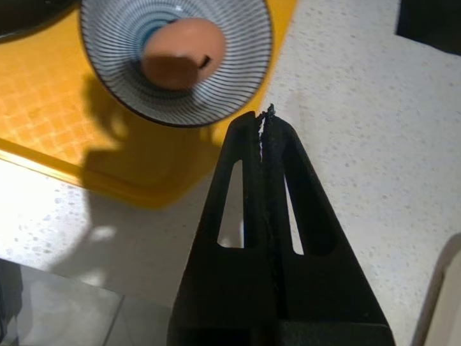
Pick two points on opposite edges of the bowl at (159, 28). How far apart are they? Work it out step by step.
True size ≈ 11.6 cm
Endpoints: (81, 28), (271, 28)
Size in the image = 271 - 81 = 190 px
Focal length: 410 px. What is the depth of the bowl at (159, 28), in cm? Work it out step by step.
Depth = focal length * true size / size in the image = 410 * 11.6 / 190 = 25.0 cm
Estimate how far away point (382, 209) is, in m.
0.37
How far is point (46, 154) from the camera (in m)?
0.27
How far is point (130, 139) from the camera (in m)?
0.29
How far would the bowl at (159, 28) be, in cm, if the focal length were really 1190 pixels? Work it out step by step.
Depth = focal length * true size / size in the image = 1190 * 11.6 / 190 = 72.7 cm
